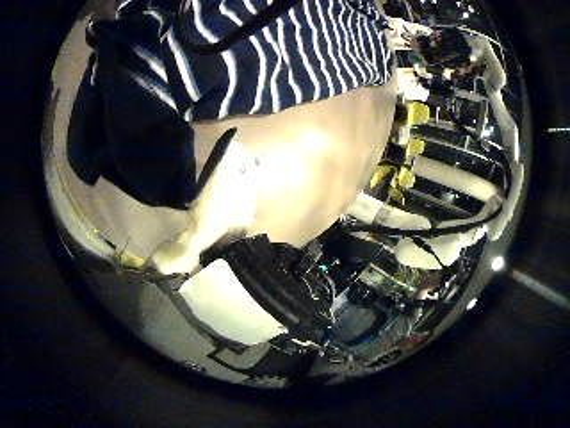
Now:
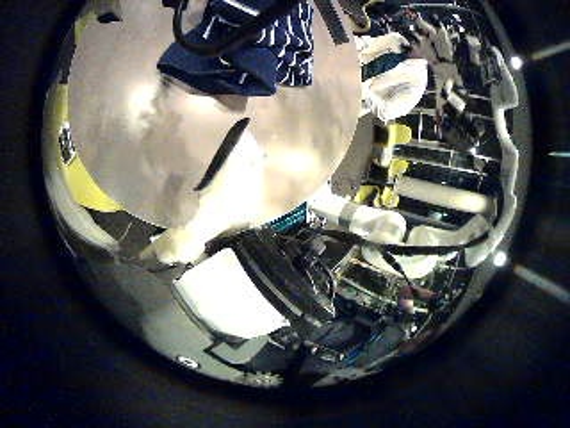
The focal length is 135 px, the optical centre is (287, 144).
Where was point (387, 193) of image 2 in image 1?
[404, 173]
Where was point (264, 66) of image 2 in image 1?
moved
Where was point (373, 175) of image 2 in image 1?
[391, 155]
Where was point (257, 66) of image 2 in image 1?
moved
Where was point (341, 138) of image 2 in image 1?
[379, 141]
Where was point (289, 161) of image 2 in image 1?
[336, 183]
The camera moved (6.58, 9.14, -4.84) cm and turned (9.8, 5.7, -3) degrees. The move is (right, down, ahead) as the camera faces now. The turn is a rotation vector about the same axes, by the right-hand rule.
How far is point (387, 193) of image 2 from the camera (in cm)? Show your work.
Match in image 1: (404, 173)
Lens distortion: too large to triangulate
Depth ≈ 267.7 cm
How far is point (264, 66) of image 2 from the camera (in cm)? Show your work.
Match in image 1: it moved, so can't triangulate
Depth ≈ 16.2 cm
